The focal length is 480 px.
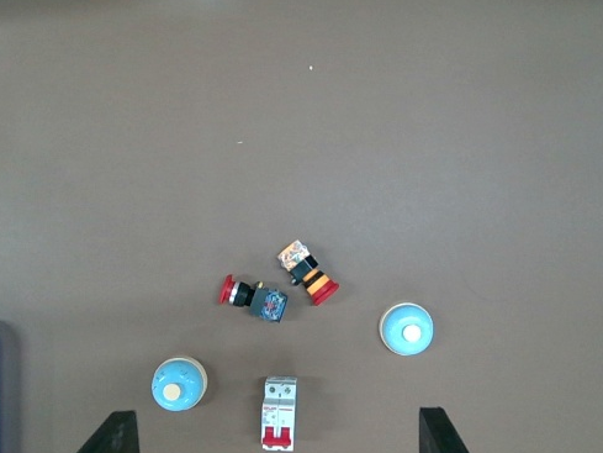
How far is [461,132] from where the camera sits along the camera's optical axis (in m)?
0.591

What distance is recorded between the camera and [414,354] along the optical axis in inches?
22.78

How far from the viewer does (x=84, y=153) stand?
600mm

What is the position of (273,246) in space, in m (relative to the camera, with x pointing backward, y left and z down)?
(-0.589, 0.035, 0.025)

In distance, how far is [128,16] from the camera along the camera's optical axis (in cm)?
60.8

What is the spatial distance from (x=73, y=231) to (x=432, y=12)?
52.3 centimetres

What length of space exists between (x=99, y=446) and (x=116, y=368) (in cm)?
50.8

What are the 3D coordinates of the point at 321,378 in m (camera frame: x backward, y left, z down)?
(-0.580, -0.024, 0.187)

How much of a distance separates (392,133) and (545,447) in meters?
0.430

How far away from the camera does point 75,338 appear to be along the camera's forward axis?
58.8cm

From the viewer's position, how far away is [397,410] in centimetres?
57.6

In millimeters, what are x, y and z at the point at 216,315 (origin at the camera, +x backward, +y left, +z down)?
(-586, 105, 110)

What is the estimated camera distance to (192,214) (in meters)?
0.593

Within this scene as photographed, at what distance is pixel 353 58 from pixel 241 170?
19.7 centimetres

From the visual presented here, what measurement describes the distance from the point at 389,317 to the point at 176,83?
1.273 feet

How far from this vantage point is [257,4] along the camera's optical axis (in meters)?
0.605

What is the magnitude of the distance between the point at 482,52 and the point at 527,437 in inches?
18.89

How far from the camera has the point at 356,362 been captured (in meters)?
0.580
